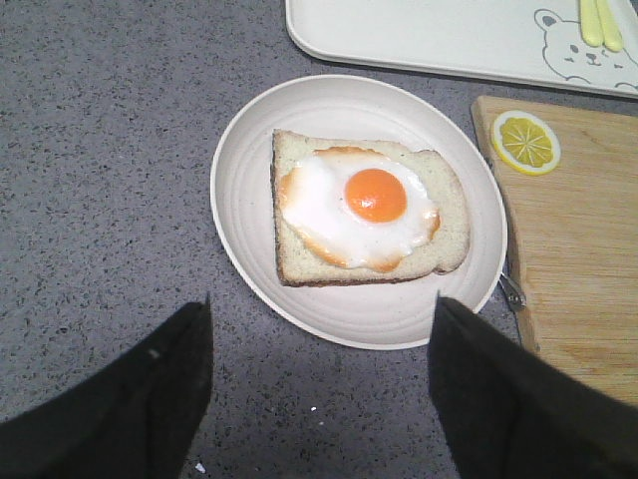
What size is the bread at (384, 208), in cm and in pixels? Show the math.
Real span ≈ 13.6 cm
Edges: (273, 208), (467, 208)
Span in pixels = 467 - 273 = 194 px
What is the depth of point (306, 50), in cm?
39.0
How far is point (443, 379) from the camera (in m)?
0.103
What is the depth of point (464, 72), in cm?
42.3
